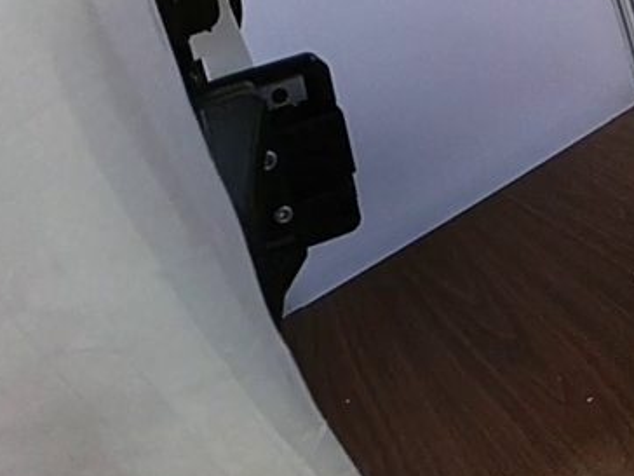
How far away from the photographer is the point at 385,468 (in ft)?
1.624

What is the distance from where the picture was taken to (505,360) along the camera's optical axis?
0.526 m

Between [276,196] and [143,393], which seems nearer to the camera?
[143,393]

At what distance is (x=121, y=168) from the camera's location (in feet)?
0.269

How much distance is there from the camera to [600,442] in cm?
40.4

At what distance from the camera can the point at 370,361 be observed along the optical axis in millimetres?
622

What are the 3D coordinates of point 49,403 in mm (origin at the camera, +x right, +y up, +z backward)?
(-47, -29, -94)

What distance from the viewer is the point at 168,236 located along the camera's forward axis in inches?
3.40

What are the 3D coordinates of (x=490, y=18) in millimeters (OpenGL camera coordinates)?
(228, 294, -729)

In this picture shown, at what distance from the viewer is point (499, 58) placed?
0.755 m

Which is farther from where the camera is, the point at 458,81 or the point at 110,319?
the point at 458,81

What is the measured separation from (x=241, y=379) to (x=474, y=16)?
739mm

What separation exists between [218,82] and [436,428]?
0.399 metres

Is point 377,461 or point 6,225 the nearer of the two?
point 6,225

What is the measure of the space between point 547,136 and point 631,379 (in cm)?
47.5

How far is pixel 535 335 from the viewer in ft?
1.732

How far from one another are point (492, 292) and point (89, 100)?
58.1 cm
